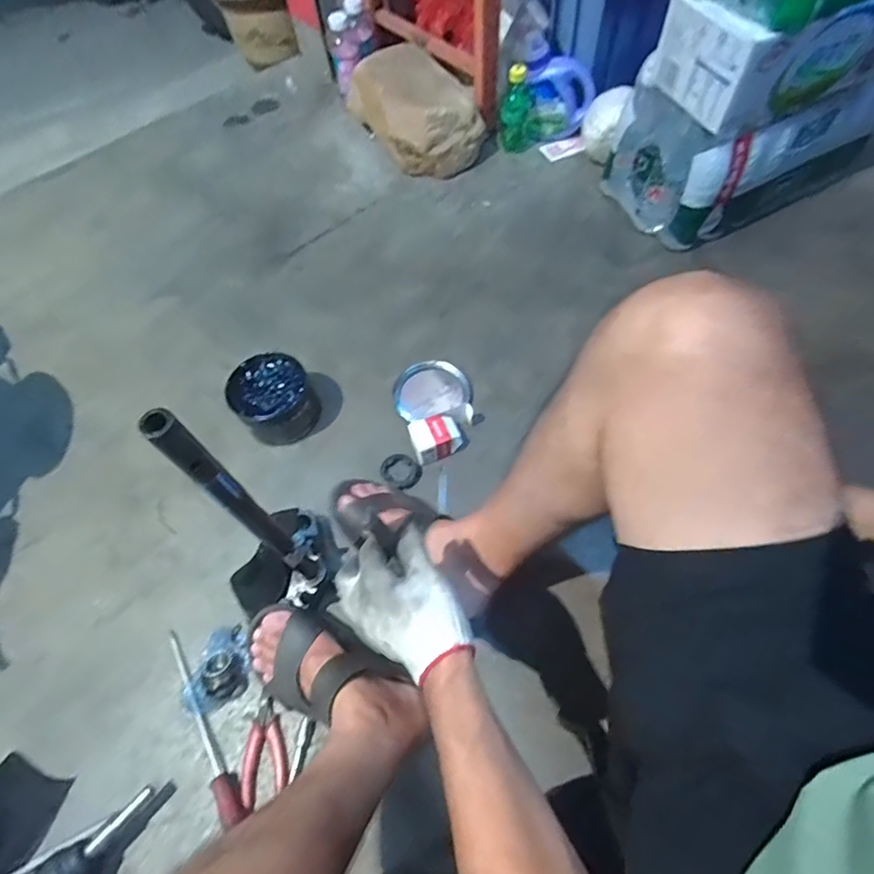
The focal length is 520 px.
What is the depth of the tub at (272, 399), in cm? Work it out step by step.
Endpoints: (224, 398), (319, 398)
Physical size ≈ 15.3 cm
Apparent size = 319 − 224 = 95 px
Depth = focal length × physical size ÷ apparent size = 520 × 15.3 ÷ 95 = 83.7 cm
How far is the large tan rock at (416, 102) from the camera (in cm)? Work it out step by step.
Endpoints: (370, 54), (469, 167)
Physical size ≈ 33.6 cm
Apparent size = √((469 − 370)² + (167 − 54)²) = 150 px
Depth = focal length × physical size ÷ apparent size = 520 × 33.6 ÷ 150 = 116.5 cm
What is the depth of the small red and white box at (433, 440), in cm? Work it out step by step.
Endpoints: (412, 446), (462, 431)
Physical size ≈ 8.0 cm
Apparent size = √((462 − 412)² + (446 − 431)²) = 52 px
Depth = focal length × physical size ÷ apparent size = 520 × 8.0 ÷ 52 = 80.0 cm
